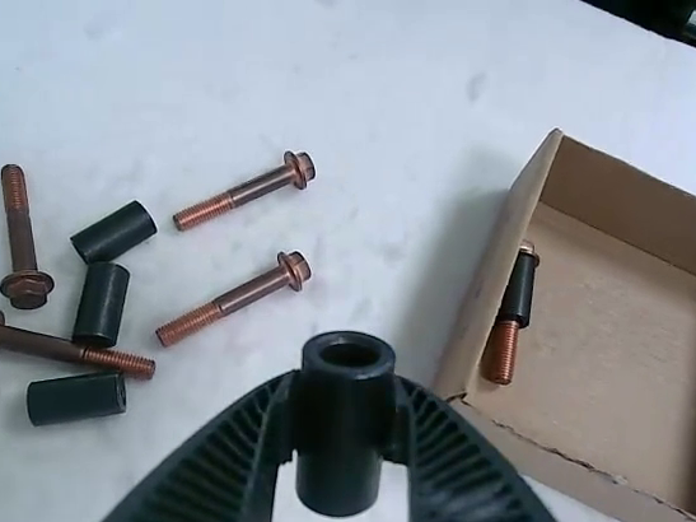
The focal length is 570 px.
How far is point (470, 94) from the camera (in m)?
0.382
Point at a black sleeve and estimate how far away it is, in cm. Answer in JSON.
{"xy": [345, 446], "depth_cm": 12.6}
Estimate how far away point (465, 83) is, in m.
0.387
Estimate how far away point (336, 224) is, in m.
0.310
